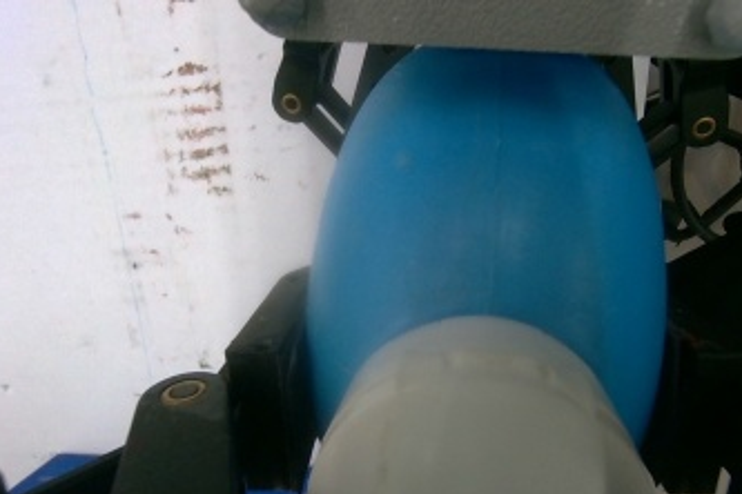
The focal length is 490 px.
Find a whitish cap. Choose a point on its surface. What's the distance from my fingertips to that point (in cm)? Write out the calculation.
Where the fingertips would meet: at (456, 300), depth ≈ 11.4 cm
Whitish cap: at (477, 443), depth ≈ 5.3 cm
Ahead = object depth − fingertip depth = 5.3 − 11.4 = -6.1 cm
Right of the fingertips ≈ -0.3 cm
Down from the fingertips ≈ 1.2 cm
Total distance = √(ahead² + right² + down²) = √((-6.1)² + (-0.3)² + 1.2²) = 6.2 cm
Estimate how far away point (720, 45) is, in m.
0.069
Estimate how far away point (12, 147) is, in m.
0.286
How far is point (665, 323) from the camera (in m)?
0.079
